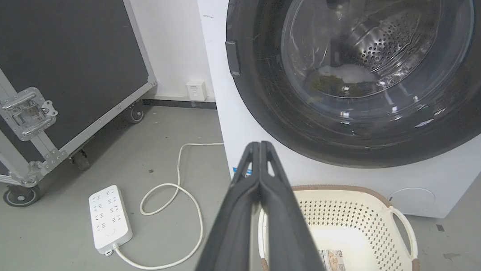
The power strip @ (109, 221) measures 0.104 m across.
